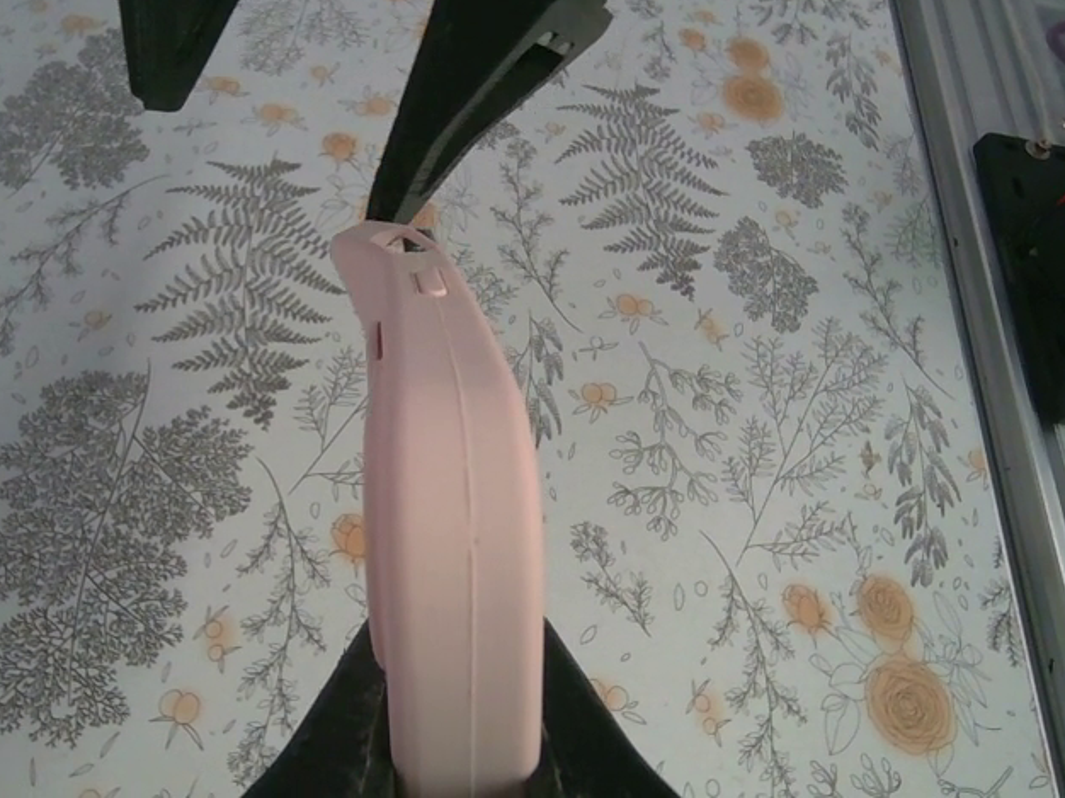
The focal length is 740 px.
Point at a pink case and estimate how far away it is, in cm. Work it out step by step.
Pixel: (453, 478)
Edge pixels: (364, 516), (540, 498)
Size in the image = sqrt((540 - 364)^2 + (516 - 498)^2) = 177 px
True size ≈ 1.5 cm
Depth = focal length * true size / size in the image = 740 * 1.5 / 177 = 6.3 cm
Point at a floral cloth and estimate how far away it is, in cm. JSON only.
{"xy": [41, 354], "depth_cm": 33.6}
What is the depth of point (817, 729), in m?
0.306
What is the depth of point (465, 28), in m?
0.148
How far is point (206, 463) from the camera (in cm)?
32.3
